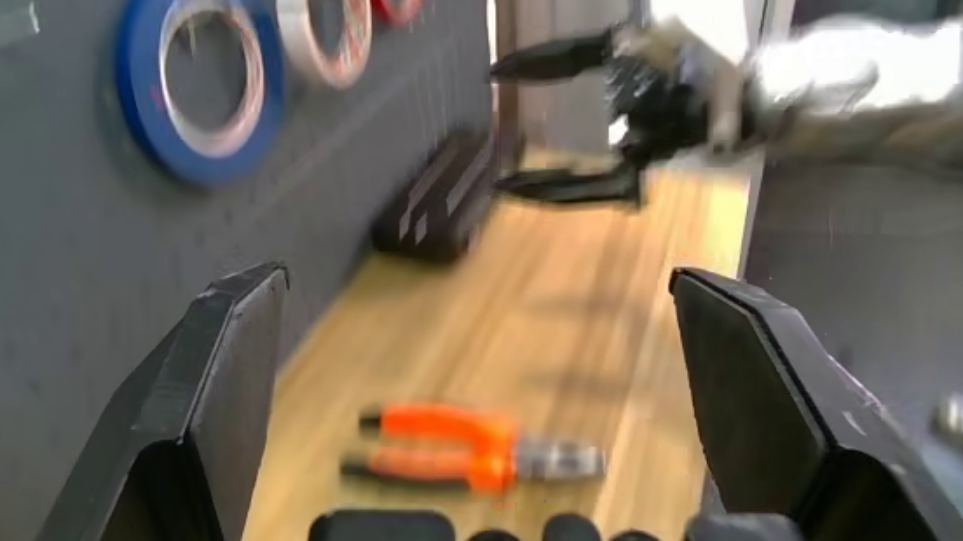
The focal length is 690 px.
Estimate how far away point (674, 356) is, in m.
0.47
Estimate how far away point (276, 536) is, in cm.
38.9
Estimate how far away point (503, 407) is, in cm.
44.7
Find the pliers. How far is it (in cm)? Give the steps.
Pixel: (494, 456)
Edges: (470, 488), (479, 412)
Size in pixels = sqrt((479 - 470)**2 + (488 - 412)**2) = 77 px
Actual size ~ 4.6 cm
Distance = focal length * actual size / size in pixels = 690 * 4.6 / 77 = 41.2 cm
